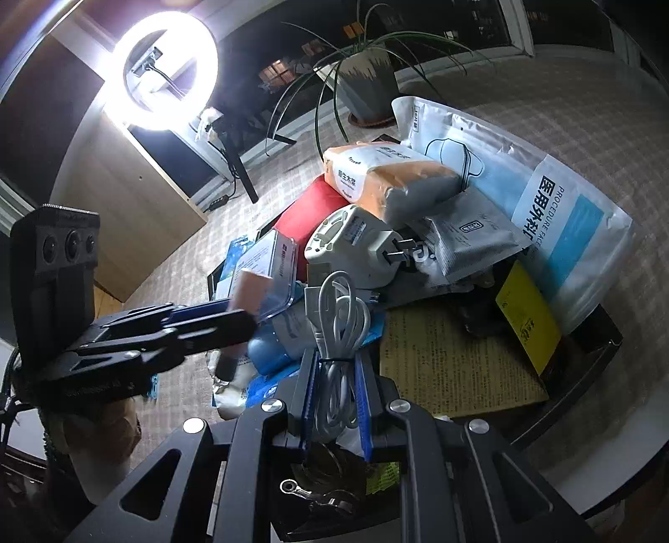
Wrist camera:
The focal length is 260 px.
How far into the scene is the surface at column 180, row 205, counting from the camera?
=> 52.5 cm
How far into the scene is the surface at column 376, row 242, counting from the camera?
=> 17.8 cm
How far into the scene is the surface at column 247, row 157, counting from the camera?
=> 60.0 cm
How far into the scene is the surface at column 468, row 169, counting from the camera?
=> 19.0 cm
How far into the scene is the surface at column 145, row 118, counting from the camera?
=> 35.1 cm
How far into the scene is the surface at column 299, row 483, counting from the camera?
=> 20.5 cm
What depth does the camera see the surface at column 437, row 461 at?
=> 5.1 cm
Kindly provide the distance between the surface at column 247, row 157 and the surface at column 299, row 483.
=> 70.7 cm
